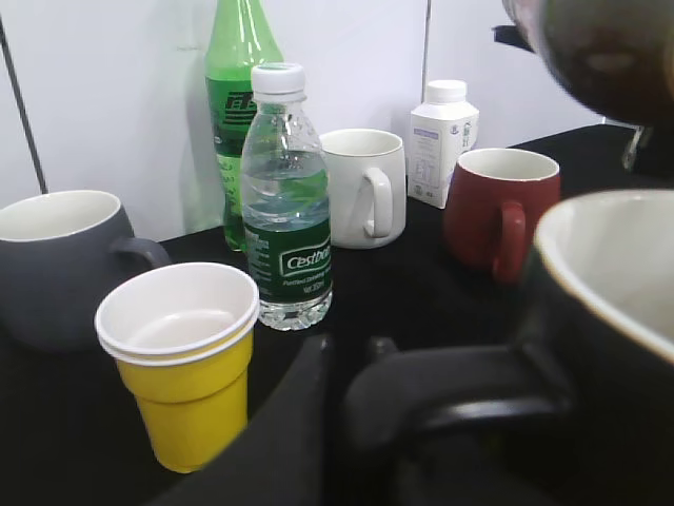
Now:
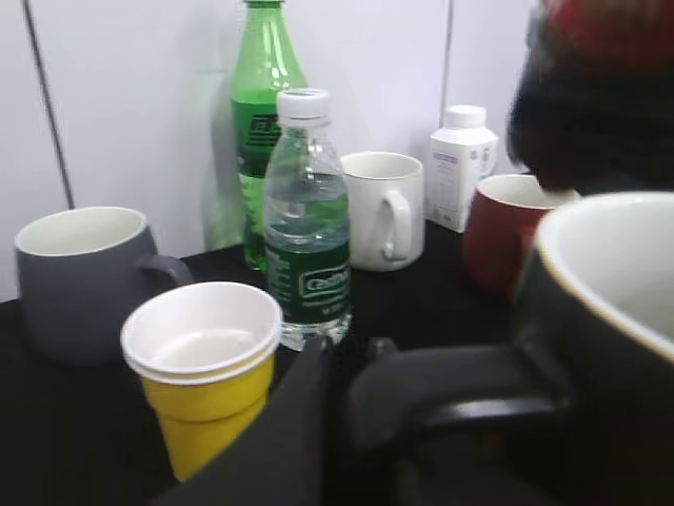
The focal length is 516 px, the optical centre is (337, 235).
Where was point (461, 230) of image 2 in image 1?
[443, 206]
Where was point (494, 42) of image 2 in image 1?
[473, 15]
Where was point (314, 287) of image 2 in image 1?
[294, 265]
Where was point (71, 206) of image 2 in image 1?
[43, 190]
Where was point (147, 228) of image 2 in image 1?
[122, 210]
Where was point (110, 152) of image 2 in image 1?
[81, 134]
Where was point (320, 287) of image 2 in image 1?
[301, 265]
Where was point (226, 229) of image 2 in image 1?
[206, 211]
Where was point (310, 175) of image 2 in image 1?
[287, 153]
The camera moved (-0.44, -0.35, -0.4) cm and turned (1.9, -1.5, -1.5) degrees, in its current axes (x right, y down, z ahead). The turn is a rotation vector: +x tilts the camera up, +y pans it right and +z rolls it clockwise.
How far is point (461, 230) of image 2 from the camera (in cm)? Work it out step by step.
Match in image 1: (443, 206)
Lens distortion: small
Corrected for the turn = (443, 206) rotated by (-1.9, 1.5, 1.5) degrees = (458, 226)
Parallax in y = 226 - 230 = -4 px, too small to triangulate
Depth by eye ≈ 54.5 cm
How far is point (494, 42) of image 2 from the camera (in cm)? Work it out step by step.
Match in image 1: (473, 15)
Lens distortion: small
Corrected for the turn = (473, 15) rotated by (-1.9, 1.5, 1.5) degrees = (491, 37)
Parallax in y = 37 - 42 = -5 px, too small to triangulate
Depth by eye ≈ 61.4 cm
